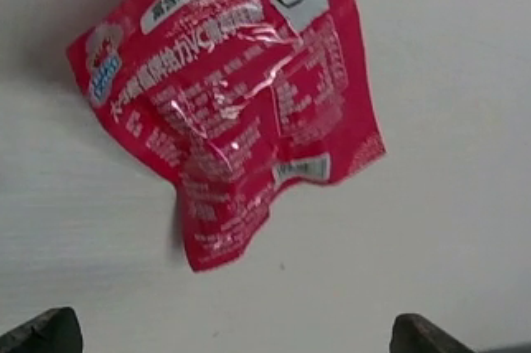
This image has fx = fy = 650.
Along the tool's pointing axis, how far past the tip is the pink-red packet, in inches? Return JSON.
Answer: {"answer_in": 2.6}
